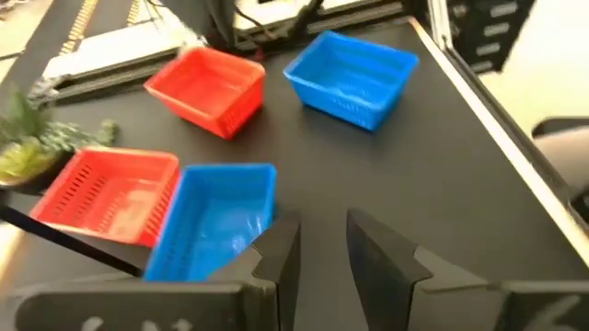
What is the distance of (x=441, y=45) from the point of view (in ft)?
1.589

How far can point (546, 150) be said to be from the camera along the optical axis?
35.4cm

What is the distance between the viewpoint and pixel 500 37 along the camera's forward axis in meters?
0.609

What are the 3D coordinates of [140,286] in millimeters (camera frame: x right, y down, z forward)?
(-18, 14, 35)

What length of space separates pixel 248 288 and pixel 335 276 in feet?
0.984

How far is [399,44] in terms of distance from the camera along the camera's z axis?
1.658 feet

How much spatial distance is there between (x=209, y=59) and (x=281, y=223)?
474 millimetres

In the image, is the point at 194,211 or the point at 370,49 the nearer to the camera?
the point at 194,211

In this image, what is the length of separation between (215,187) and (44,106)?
0.452 meters

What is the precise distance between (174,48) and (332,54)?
0.322 m

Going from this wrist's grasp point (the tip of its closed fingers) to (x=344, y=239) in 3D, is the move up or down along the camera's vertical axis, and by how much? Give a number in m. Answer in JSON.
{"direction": "down", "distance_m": 0.061}

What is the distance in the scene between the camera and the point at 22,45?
250.5cm

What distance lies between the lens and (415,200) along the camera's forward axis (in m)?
0.347

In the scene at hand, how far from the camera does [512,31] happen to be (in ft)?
1.975

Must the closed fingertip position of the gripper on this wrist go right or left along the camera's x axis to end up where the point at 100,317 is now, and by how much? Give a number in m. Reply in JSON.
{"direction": "left", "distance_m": 0.034}

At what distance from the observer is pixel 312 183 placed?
0.381 metres

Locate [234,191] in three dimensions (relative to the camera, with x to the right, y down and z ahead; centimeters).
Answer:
(-7.8, 2.9, 37.1)

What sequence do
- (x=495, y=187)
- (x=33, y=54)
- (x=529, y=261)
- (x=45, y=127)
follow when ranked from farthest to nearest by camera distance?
1. (x=33, y=54)
2. (x=45, y=127)
3. (x=495, y=187)
4. (x=529, y=261)

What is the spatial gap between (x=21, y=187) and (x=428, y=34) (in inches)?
25.85

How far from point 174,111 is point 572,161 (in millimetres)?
544

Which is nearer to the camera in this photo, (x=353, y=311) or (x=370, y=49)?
(x=353, y=311)

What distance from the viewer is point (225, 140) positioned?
44.7 cm

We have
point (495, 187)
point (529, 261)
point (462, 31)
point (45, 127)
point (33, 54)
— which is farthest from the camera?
point (33, 54)

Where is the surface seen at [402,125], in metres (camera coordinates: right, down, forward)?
(0.145, -0.059, 0.410)

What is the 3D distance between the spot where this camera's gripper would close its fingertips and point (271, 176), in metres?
0.221

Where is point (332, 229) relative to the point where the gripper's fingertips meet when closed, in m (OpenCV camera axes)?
(0.031, 0.051, 0.234)
